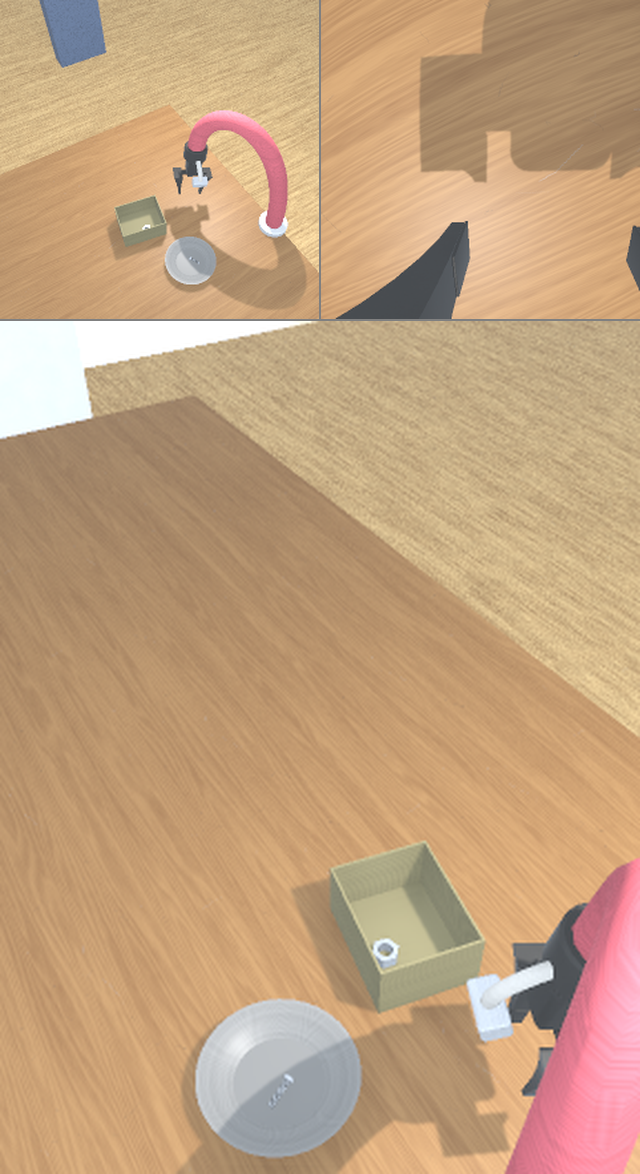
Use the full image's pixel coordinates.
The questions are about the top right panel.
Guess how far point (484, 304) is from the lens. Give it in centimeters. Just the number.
18.0

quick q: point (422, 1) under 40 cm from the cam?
yes

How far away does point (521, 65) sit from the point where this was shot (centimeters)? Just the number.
16.1

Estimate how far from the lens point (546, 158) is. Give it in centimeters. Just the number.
16.7

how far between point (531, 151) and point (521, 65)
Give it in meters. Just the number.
0.045

